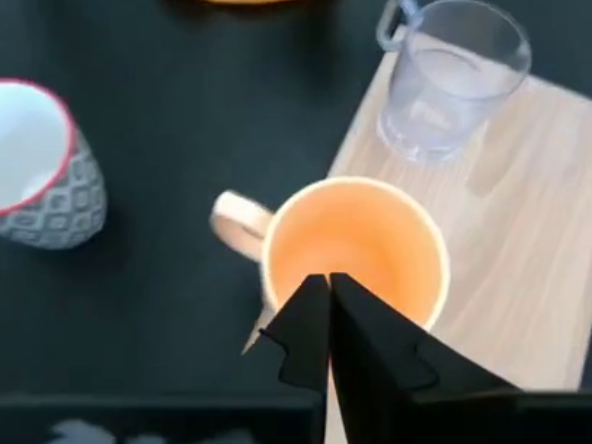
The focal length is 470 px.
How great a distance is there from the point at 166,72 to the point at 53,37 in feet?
0.353

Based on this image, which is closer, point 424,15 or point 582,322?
point 424,15

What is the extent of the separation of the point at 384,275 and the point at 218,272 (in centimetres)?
13.6

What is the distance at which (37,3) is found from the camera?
0.411 meters

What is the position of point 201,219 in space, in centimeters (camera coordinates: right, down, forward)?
(-7.3, -0.2, 35.9)

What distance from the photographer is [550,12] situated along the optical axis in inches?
18.05

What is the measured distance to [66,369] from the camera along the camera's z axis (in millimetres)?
314

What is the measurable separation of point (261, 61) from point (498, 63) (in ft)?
0.659

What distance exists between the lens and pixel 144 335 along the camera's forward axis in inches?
12.86

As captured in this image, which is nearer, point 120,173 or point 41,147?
point 41,147

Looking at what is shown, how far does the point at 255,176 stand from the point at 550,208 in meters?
0.219

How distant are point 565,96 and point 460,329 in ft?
0.691

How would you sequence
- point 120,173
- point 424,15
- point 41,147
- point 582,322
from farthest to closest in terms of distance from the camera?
point 120,173 > point 582,322 > point 424,15 > point 41,147

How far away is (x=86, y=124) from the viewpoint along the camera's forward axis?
0.377 m

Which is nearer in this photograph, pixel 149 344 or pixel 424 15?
pixel 424 15

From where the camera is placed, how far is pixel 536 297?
1.043 ft

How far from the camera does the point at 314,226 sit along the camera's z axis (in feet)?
0.824

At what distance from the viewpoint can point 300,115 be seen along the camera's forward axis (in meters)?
0.397

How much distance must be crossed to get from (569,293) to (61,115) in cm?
34.0

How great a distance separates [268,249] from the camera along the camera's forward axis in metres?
0.213

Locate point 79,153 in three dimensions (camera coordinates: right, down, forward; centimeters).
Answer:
(-12.6, -4.0, 26.7)

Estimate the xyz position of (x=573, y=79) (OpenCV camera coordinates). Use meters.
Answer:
(0.253, -0.130, 0.433)

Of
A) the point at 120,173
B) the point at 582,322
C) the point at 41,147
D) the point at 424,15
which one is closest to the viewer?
the point at 41,147
